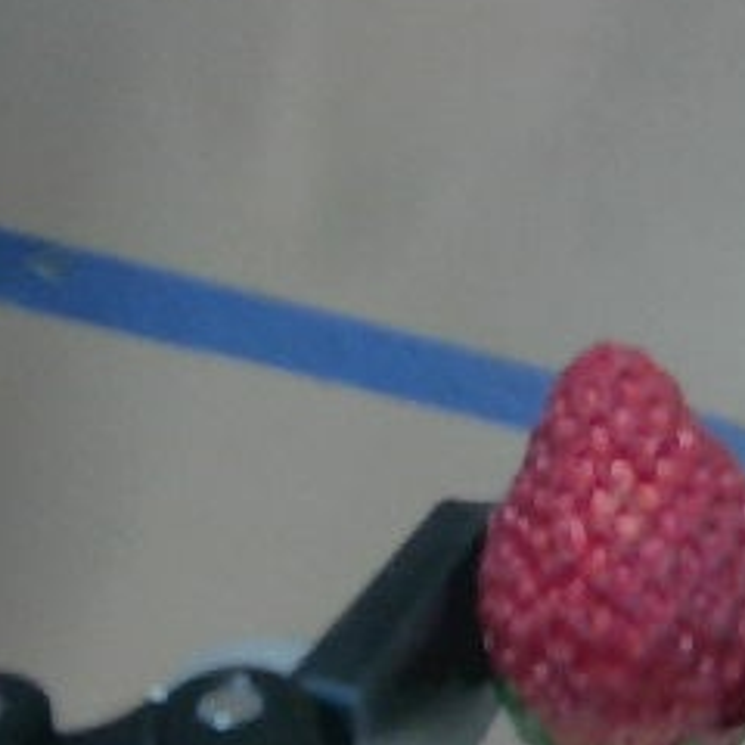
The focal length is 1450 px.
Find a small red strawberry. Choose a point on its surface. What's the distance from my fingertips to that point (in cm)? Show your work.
Where the fingertips would meet: pixel (619, 574), depth ≈ 15.9 cm
Small red strawberry: pixel (637, 566), depth ≈ 12.9 cm
Forward = object depth - fingertip depth = 12.9 - 15.9 = -3.0 cm
Right of the fingertips ≈ -0.1 cm
Down from the fingertips ≈ -0.8 cm
Total distance = √(forward² + right² + down²) = √((-3.0)² + (-0.1)² + (-0.8)²) = 3.1 cm
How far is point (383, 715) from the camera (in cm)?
11.0
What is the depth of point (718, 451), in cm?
13.9
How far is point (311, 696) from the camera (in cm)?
10.9
